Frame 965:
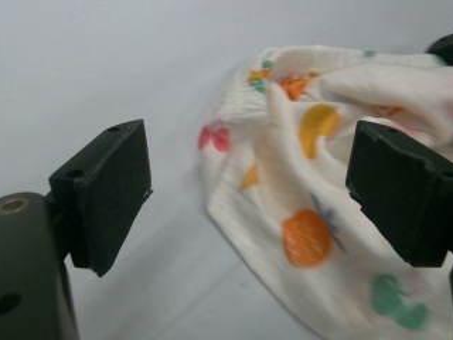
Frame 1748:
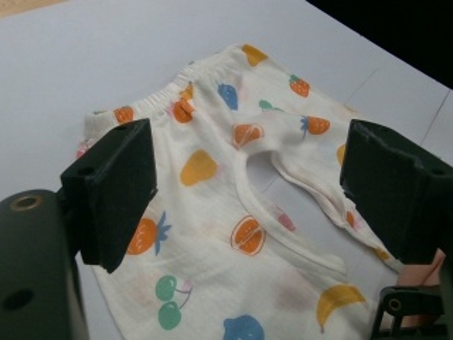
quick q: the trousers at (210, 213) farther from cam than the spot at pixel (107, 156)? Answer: Yep
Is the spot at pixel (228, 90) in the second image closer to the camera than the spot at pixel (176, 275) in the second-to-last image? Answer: Nope
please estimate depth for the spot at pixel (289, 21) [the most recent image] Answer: 0.426 metres
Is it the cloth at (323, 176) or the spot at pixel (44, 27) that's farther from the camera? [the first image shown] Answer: The spot at pixel (44, 27)
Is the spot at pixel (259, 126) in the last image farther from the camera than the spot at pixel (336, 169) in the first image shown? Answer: Yep
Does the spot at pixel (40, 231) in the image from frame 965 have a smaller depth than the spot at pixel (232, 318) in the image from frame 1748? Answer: Yep
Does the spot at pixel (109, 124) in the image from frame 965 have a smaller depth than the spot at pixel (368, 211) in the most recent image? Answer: Nope
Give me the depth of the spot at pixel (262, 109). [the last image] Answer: 0.309 metres
